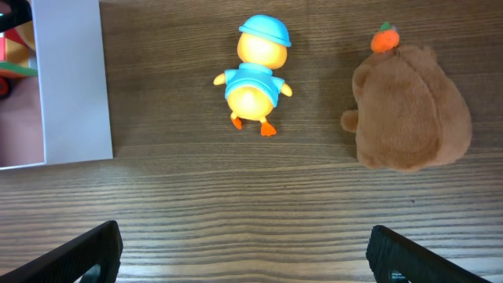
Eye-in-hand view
**Give me the longest visible dimension of the blue hat.
(A) 4.3 cm (B) 1.9 cm (C) 0.9 cm (D) 0.4 cm**
A

**Of the two, the brown plush toy and the blue hat, which is closest to the camera?
(A) the brown plush toy (B) the blue hat**
A

